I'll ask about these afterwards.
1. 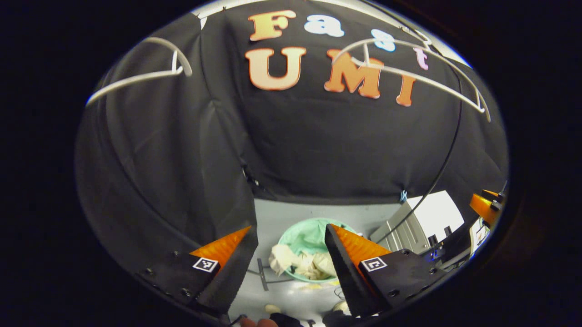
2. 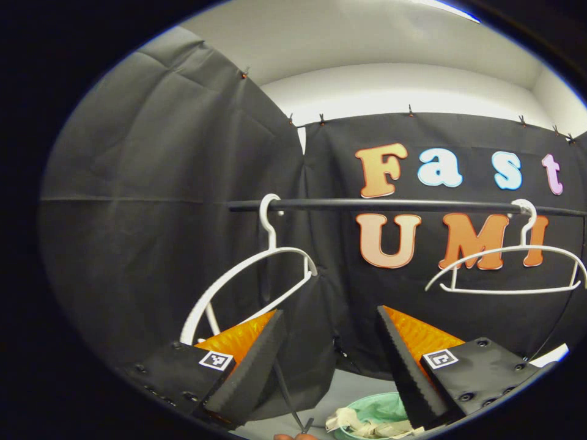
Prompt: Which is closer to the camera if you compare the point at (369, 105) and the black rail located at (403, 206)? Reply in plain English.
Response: The black rail located at (403, 206) is closest.

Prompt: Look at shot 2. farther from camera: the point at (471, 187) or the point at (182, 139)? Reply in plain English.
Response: The point at (471, 187) is the farther one.

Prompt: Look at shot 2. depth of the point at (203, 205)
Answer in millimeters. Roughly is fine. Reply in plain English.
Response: 556 mm from the camera.

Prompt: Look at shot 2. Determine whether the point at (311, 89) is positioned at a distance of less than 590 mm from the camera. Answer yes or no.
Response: no

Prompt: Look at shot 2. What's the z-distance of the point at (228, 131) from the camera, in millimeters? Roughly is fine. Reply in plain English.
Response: Estimated at 624 mm.

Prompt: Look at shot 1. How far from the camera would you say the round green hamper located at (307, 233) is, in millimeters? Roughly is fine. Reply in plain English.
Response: Close to 752 mm.

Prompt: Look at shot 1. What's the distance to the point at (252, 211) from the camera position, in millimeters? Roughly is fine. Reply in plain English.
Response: The point at (252, 211) sits about 1170 mm away.

